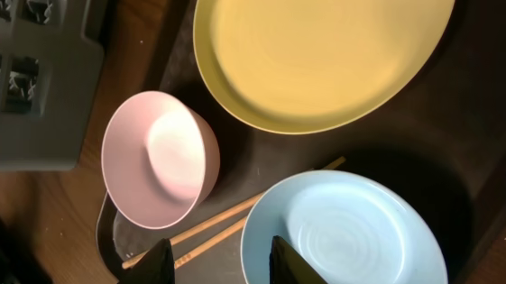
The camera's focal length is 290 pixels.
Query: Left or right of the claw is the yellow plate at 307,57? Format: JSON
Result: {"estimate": "right"}
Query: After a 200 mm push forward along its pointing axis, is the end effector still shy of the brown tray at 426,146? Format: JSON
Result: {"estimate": false}
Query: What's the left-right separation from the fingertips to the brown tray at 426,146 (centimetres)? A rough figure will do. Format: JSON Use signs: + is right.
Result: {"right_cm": 14}
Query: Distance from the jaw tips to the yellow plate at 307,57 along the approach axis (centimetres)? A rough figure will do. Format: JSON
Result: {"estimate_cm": 17}
